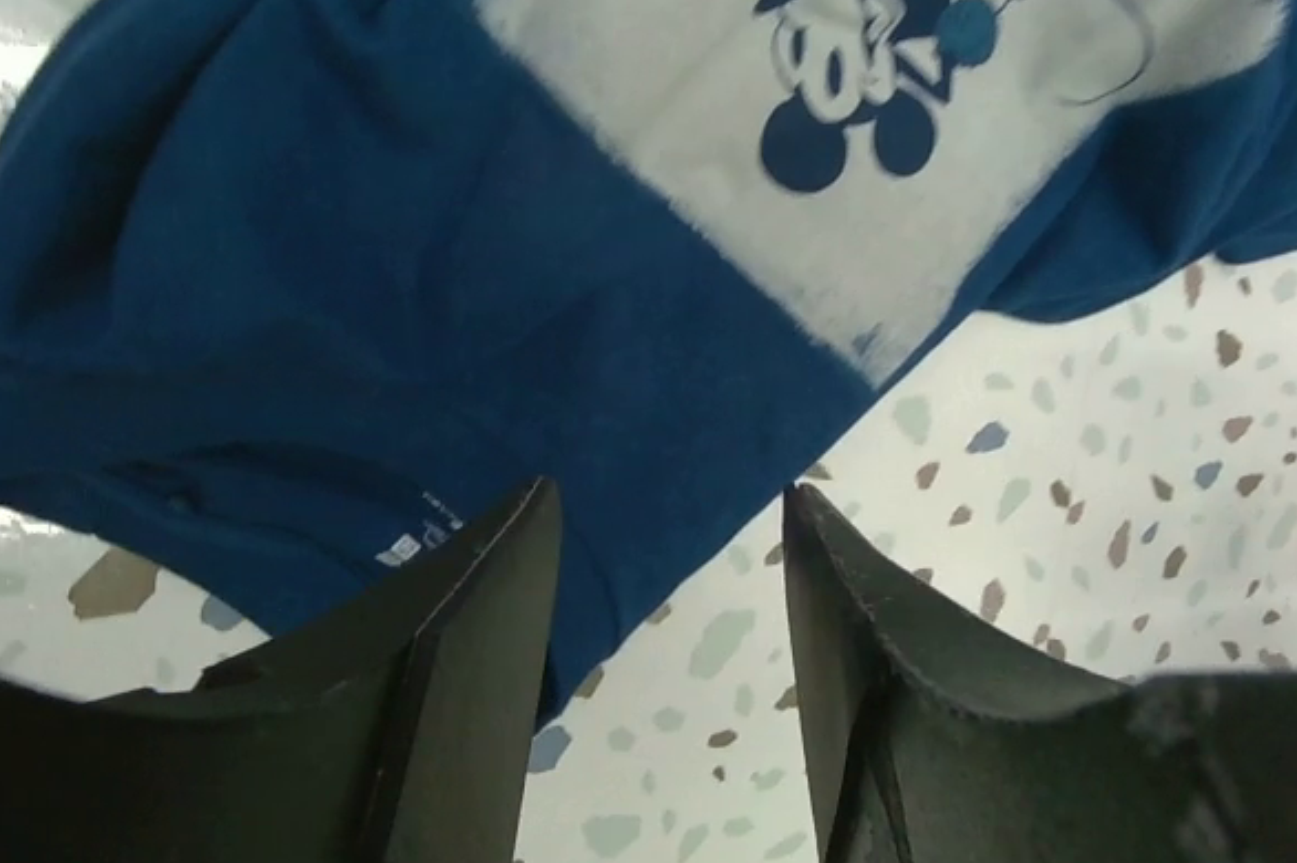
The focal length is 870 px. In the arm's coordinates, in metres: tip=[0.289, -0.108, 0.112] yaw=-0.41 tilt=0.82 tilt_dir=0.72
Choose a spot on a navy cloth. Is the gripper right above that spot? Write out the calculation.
Navy cloth: pixel (339, 279)
Going straight down, the gripper lands at: (528, 402)
Error right in the picture ≈ -0.048 m
Error up in the picture ≈ 0.035 m
Picture right, in the arm's axes = (cos(yaw), sin(yaw)) = (cos(-0.41), sin(-0.41)) = (0.917, -0.399)
Picture up, in the arm's axes = (-sin(yaw), cos(yaw)) = (0.399, 0.917)
Move = error right × picture right + error up × picture up = -0.048 × (0.917, -0.399) + 0.035 × (0.399, 0.917) = (-0.030, 0.051) m
New position = tip + move = (0.289, -0.108) + (-0.030, 0.051) = (0.259, -0.057) m
Length of the move = √((-0.030)² + 0.051²) = 0.059 m
Lined up (within 0.02 m)? 0.059 ≥ 0.02, so no
